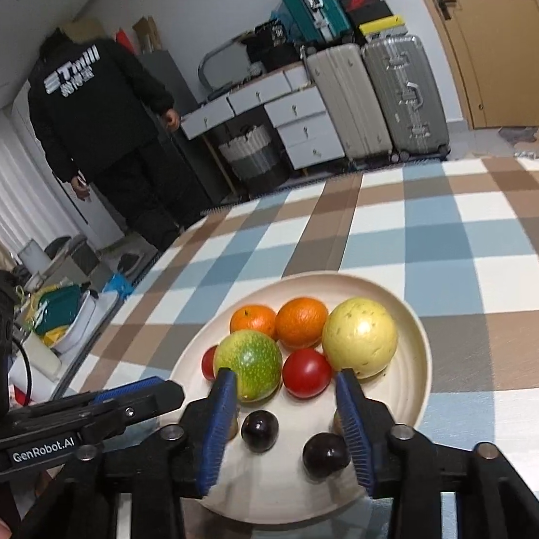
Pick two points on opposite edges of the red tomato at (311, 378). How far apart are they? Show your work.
True span ≈ 3.3 cm
Edge pixels: (289, 356), (323, 390)
Span in the image = √((323 - 289)² + (390 - 356)²) = 48 px
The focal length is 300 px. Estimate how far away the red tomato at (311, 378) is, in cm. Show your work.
Distance from the camera = focal length · true span / span in the image = 300 · 3.3 / 48 = 20.6 cm
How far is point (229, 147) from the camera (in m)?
1.91
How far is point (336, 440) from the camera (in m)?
0.15
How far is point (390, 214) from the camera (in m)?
0.35
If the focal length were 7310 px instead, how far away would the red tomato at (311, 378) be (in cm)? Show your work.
Distance from the camera = focal length · true span / span in the image = 7310 · 3.3 / 48 = 502.6 cm
